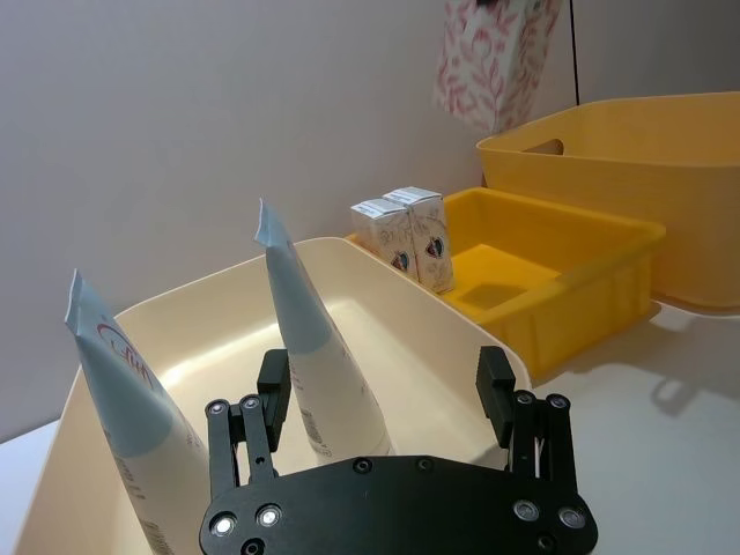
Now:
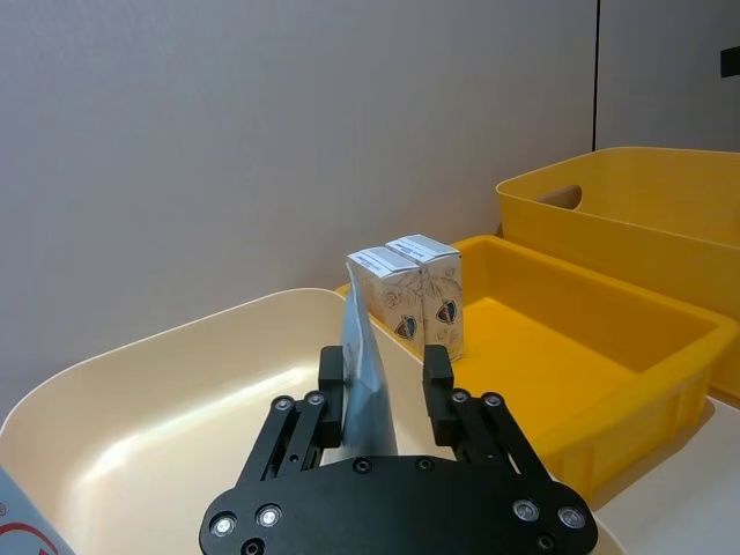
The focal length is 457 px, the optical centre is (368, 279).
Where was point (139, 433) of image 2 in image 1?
[189, 361]
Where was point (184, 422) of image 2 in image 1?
[224, 353]
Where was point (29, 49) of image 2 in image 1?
[92, 56]
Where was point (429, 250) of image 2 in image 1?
[416, 195]
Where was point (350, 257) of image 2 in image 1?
[353, 207]
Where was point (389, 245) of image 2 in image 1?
[385, 196]
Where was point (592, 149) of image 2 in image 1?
[575, 104]
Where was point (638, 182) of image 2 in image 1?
[615, 131]
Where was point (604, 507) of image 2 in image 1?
[554, 377]
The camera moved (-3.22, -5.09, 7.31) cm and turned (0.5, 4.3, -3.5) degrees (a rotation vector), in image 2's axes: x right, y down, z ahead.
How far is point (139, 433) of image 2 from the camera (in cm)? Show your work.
In image 1: (189, 361)
Lens distortion: small
With the camera's turn undone = (189, 361) rotated by (-0.5, -4.3, 3.5) degrees = (143, 355)
Disparity in y = 355 - 433 = -78 px
Pixels from centre = 355 - 279 = 76 px
Depth = (focal length × move down - pixels from centre × move ahead) / disparity = (457 × (-5.09) - 76 × 7.31) / (-78) = (-2326.13 - 555.56) / (-78) = -2881.69 / (-78) = 36.9 cm
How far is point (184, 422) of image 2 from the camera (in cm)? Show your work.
In image 1: (224, 353)
Lens distortion: small
With the camera's turn undone = (224, 353) rotated by (-0.5, -4.3, 3.5) degrees = (181, 349)
Disparity in y = 349 - 422 = -73 px
Pixels from centre = 349 - 279 = 70 px
Depth = (focal length × move down - pixels from centre × move ahead) / disparity = (457 × (-5.09) - 70 × 7.31) / (-73) = (-2326.13 - 511.7) / (-73) = -2837.83 / (-73) = 38.9 cm
